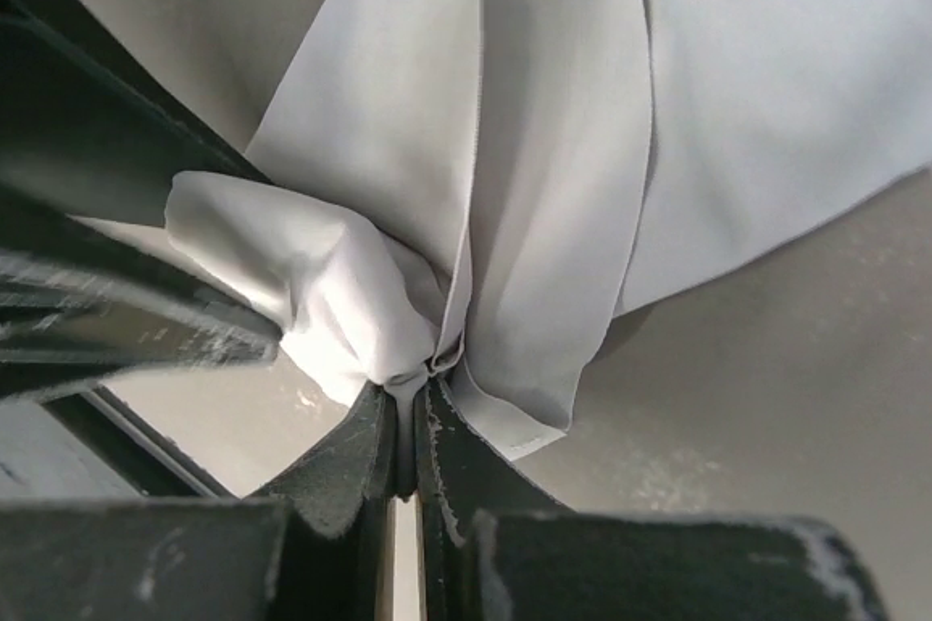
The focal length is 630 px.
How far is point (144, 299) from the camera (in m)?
0.11
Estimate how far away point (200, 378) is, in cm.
20.2
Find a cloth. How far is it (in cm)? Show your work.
Location: (549, 115)
Edge pixels: (176, 179), (895, 179)
Apparent size = 895 - 176 = 719 px
Real size ≈ 12.8 cm
Distance from the camera = focal length × real size / apparent size = 630 × 12.8 / 719 = 11.2 cm
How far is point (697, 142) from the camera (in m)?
0.10
